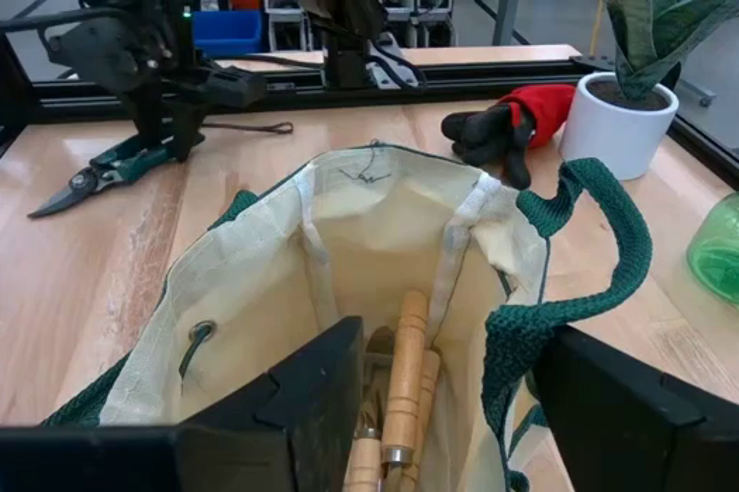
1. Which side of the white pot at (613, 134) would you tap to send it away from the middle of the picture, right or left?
Left
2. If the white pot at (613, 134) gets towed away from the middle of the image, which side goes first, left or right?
Right
